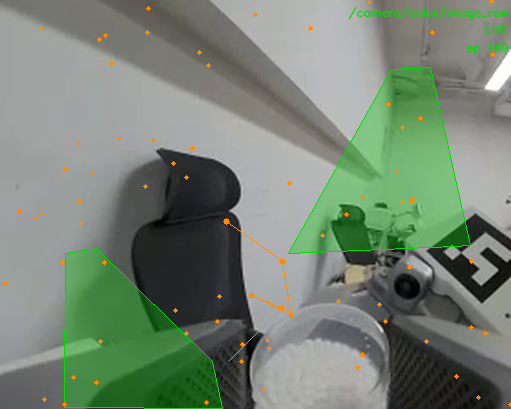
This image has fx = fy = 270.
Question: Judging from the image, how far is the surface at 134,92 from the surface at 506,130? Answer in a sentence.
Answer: The distance from the surface at 134,92 to the surface at 506,130 is 531.0 centimetres.

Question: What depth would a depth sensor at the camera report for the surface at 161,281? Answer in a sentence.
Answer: Seen from the camera, the surface at 161,281 lies at a depth of 58.4 centimetres.

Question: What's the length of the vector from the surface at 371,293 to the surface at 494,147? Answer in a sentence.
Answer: The direct distance between the surface at 371,293 and the surface at 494,147 works out to 513.1 centimetres.

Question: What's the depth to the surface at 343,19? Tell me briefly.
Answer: The depth of the surface at 343,19 is 132.1 centimetres.

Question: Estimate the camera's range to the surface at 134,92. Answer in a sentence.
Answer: In camera coordinates, the surface at 134,92 has a depth of 62.1 centimetres.

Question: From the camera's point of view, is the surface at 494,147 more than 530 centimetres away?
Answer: no

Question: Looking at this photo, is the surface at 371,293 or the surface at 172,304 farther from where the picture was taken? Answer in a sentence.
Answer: Looking at the surface at 371,293 and the surface at 172,304, the one further back is the surface at 172,304.

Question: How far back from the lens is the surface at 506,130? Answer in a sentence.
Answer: In this image, the depth of the surface at 506,130 is roughly 331.1 centimetres.

